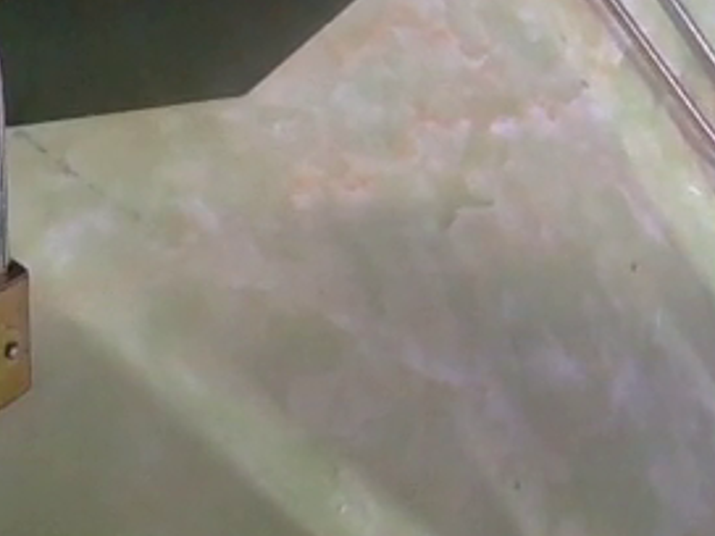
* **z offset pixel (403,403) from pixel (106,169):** 1.4 in
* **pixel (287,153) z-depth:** 10.6 in
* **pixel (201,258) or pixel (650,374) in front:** Pixel (201,258)
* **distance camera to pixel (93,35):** 7.5 in
